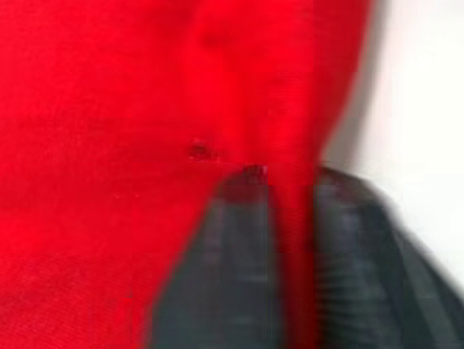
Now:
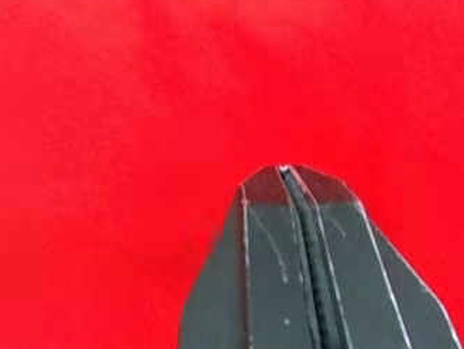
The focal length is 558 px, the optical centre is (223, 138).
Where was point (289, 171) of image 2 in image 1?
moved
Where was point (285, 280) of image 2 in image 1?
moved
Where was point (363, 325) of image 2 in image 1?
on the gripper
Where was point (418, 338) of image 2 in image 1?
on the gripper
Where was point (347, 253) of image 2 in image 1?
on the gripper
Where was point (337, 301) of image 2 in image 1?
on the gripper
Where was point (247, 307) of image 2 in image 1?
on the gripper
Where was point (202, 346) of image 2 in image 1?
on the gripper
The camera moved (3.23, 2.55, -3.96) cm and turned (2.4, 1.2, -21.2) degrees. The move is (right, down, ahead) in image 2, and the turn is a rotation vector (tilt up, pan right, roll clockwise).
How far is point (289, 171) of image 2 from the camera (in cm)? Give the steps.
In image 1: it moved, so can't triangulate
Depth by eye ≈ 8.4 cm
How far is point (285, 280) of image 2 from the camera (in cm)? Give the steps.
In image 1: it moved, so can't triangulate
Depth by eye ≈ 6.3 cm
